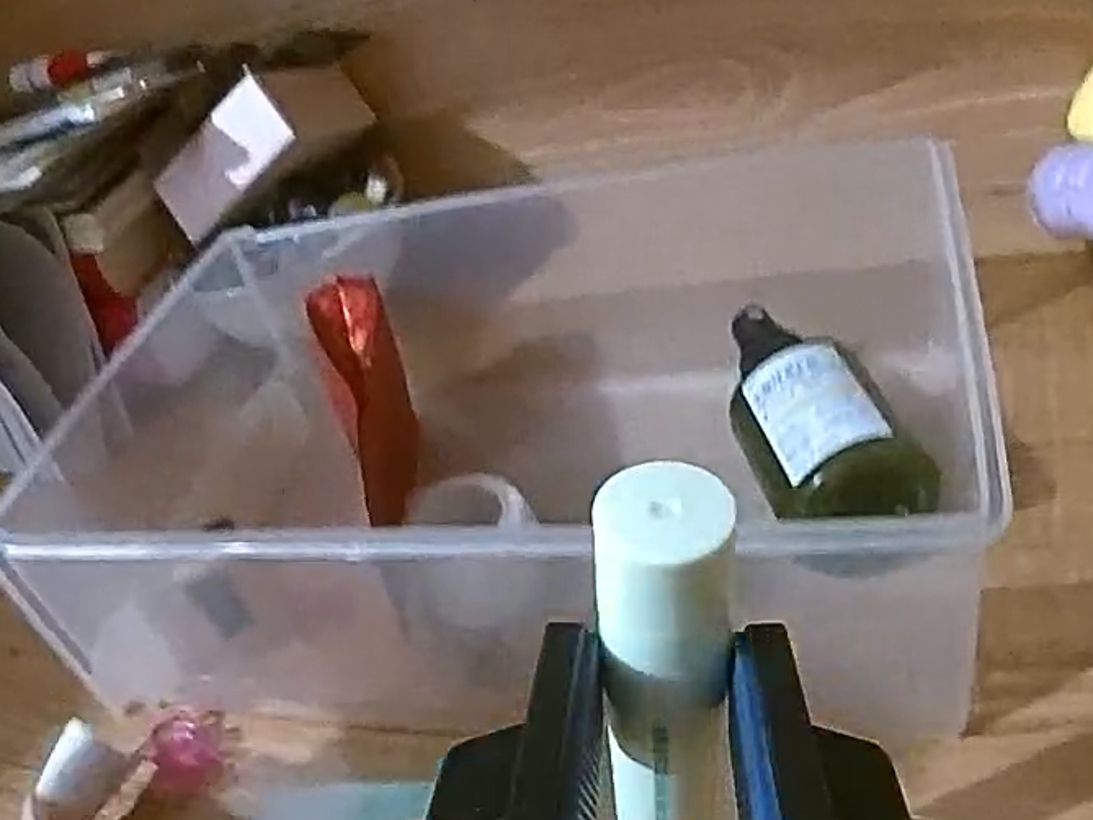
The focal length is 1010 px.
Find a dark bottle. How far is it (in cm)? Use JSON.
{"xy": [824, 430], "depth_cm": 24.4}
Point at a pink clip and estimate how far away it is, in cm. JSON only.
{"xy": [190, 740], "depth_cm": 26.5}
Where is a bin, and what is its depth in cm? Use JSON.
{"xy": [492, 536], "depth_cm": 19.4}
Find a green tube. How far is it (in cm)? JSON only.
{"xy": [664, 634], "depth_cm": 10.5}
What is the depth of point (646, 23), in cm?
39.0
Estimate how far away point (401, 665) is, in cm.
23.2
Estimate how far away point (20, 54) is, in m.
0.44
